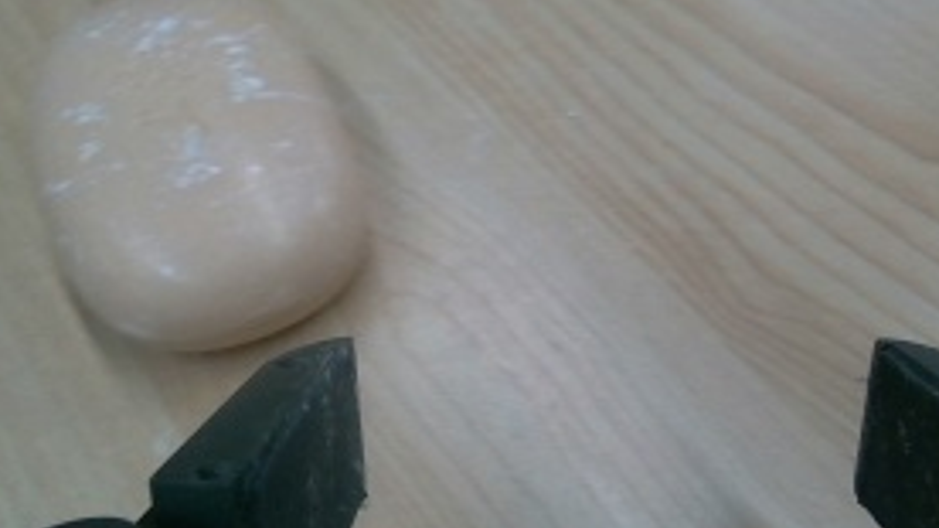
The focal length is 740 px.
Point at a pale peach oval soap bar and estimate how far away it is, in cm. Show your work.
Position in the image: (195, 168)
Opposite edges: (45, 203), (340, 135)
Apparent size = sqrt((340 - 45)^2 + (203 - 135)^2) = 303 px
True size: about 5.3 cm
Distance from the camera = focal length * true size / apparent size = 740 * 5.3 / 303 = 12.9 cm
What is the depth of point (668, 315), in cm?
14.7
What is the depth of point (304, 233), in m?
0.130
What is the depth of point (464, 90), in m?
0.177
